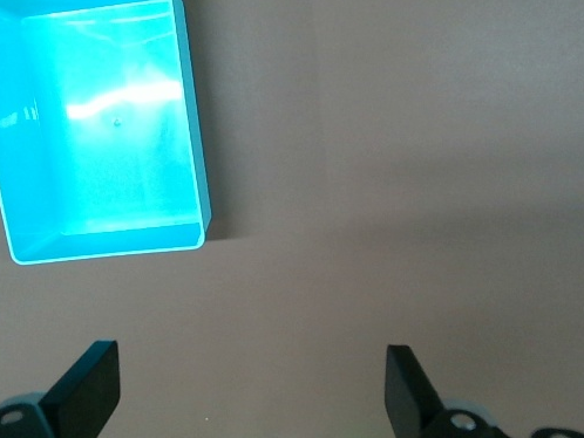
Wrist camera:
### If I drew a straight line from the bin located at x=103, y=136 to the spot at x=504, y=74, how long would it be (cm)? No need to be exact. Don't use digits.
fifty-four centimetres

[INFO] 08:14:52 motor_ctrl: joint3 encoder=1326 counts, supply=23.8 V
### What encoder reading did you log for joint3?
The joint3 encoder reading was 1326 counts.

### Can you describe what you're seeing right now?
I see an empty, shiny blue plastic bin on a plain greyish-brown surface, with my two dark gripper fingers at the bottom edge.

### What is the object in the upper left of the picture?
A blue plastic bin

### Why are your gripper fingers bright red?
They're black, not red.

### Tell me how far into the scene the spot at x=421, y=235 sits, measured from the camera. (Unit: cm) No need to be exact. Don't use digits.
sixty-four centimetres

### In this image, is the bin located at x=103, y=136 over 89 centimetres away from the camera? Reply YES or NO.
NO

